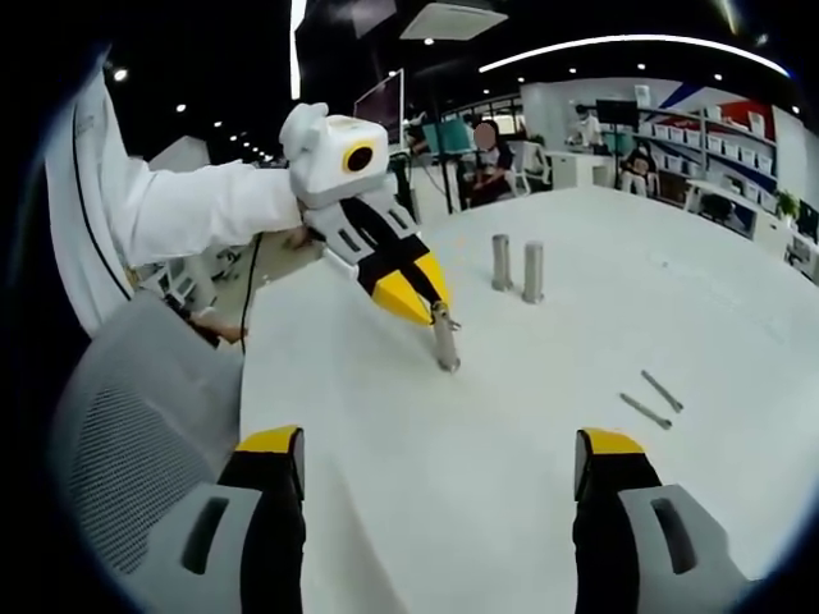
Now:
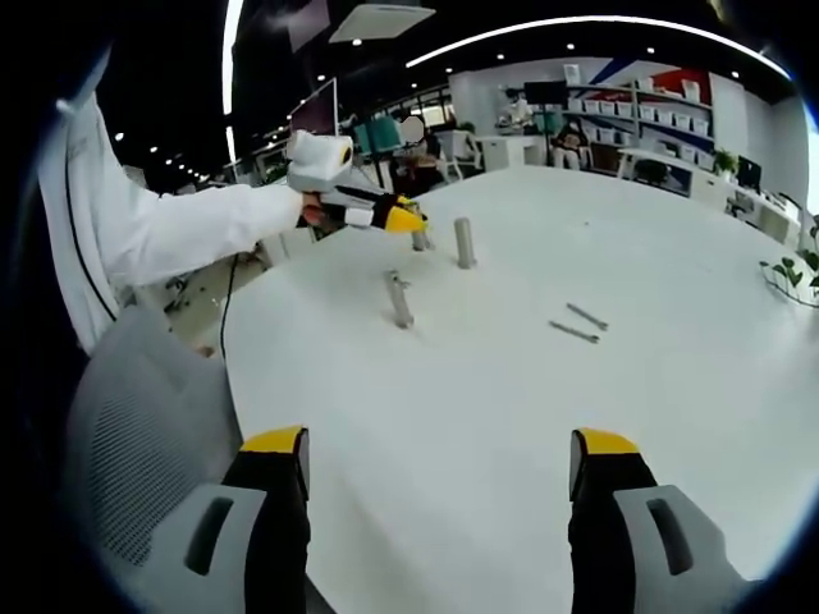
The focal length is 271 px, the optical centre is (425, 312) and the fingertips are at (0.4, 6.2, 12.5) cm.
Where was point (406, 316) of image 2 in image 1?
[451, 357]
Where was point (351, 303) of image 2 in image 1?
[391, 325]
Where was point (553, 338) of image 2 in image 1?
[622, 412]
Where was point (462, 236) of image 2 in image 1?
[532, 264]
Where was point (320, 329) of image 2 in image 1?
[350, 350]
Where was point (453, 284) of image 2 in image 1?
[515, 320]
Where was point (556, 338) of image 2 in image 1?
[625, 414]
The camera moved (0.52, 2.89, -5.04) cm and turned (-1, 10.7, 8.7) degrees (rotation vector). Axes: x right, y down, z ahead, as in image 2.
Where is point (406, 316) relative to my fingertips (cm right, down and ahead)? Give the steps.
In image 1: (451, 357)
Lens distortion: small
Without the rotation = (451, 357) rotated by (1, -10.7, -8.7) degrees = (407, 351)
Disparity in y = 351 - 316 = 35 px
Pixels from centre = 351 - 312 = 39 px
Depth = (focal length * move down - pixels from centre * move ahead) / disparity = (271 * 2.89 - 39 * (-5.04)) / 35 = (783.19 - (-196.56)) / 35 = 979.75 / 35 = 28.0 cm
Right of the camera = (x - centre x) * depth / focal length = (406 - 425) * 28.0 / 271 = -2.0 cm
Down from the camera = (y - centre y) * depth / focal length = (316 - 312) * 28.0 / 271 = 0.4 cm
Offset = (right, down, depth) - fingertips = (-2.0, 0.4, 28.0) - (0.4, 6.2, 12.5) = (-2.4, -5.8, 15.5) cm
Between the fingers? no
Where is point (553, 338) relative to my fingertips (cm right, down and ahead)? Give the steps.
In image 1: (622, 412)
Lens distortion: too large to triangulate
Depth by eye ≈ 22.9 cm
Right of the camera ≈ 11.7 cm
Down from the camera ≈ 2.4 cm
Offset = (right, down, depth) - fingertips = (11.7, 2.4, 22.9) - (0.4, 6.2, 12.5) = (11.3, -3.8, 10.4) cm
Between the fingers? no
